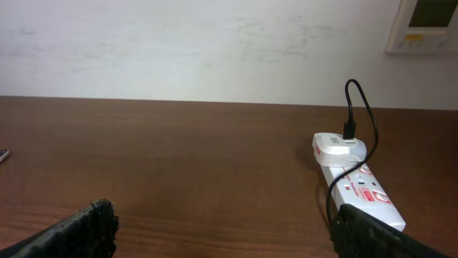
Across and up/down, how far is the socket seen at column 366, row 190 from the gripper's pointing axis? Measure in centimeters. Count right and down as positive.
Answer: (18.4, 13.1)
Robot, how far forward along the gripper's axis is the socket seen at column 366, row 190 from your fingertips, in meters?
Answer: 0.174
